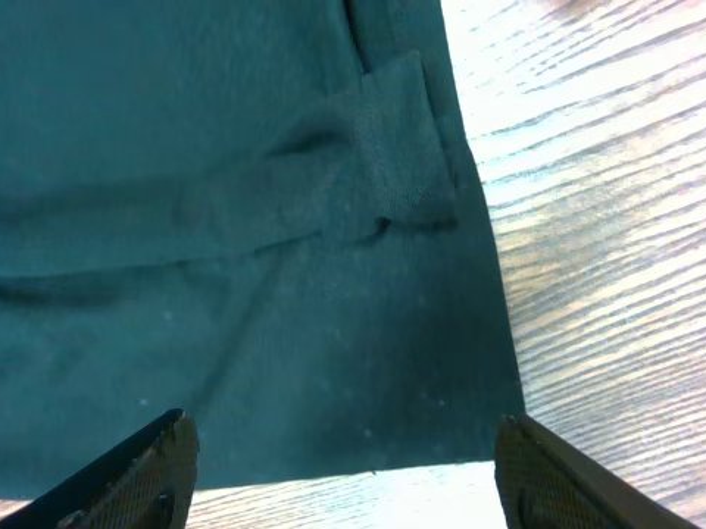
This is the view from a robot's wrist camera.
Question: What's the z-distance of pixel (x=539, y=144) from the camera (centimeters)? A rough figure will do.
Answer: roughly 18 centimeters

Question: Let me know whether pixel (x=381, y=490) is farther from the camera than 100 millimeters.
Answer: yes

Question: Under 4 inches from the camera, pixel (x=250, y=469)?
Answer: no

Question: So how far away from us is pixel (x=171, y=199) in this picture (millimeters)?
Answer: roughly 200 millimeters

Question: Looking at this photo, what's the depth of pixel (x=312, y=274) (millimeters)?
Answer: roughly 192 millimeters

